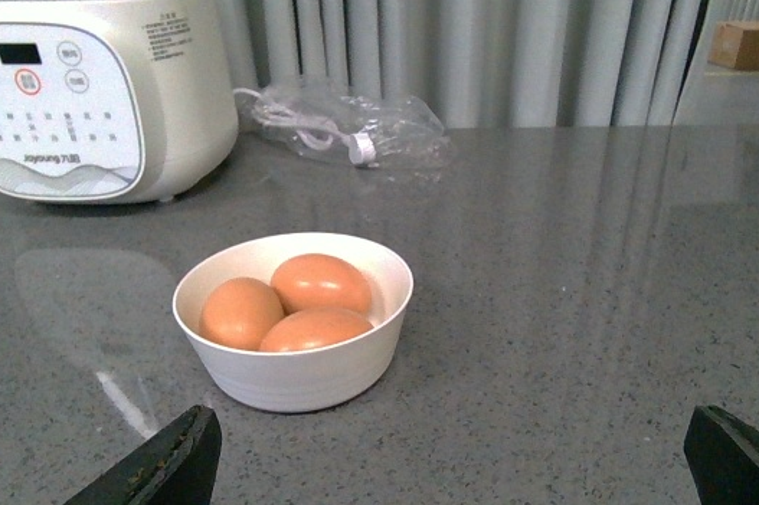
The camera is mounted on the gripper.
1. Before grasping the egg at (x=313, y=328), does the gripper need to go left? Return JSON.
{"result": true}
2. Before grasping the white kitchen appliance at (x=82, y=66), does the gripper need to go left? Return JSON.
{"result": true}
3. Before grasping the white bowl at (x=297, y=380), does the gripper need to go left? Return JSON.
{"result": true}
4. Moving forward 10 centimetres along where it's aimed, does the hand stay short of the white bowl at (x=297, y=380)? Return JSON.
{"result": true}
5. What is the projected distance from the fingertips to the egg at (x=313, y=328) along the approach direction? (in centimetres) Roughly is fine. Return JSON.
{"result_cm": 14}
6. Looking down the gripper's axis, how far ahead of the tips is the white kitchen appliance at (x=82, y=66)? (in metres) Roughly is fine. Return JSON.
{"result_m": 0.36}
